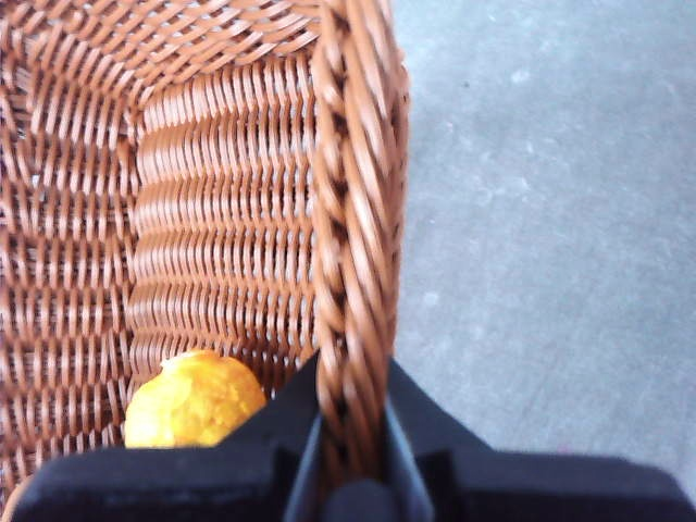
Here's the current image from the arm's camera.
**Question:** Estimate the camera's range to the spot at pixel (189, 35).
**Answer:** It's about 8.0 inches away.

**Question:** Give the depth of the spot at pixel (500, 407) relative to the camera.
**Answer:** Somewhere near 11.9 inches.

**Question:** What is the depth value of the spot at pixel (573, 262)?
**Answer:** 12.3 inches.

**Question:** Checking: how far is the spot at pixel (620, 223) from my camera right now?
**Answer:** Approximately 12.1 inches.

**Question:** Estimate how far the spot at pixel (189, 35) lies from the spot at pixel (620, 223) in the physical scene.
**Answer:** Roughly 10.5 inches in a straight line.

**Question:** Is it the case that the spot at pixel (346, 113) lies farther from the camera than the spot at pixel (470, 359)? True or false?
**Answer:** false

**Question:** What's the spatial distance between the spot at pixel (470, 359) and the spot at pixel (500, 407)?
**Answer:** Roughly 1.3 inches in a straight line.

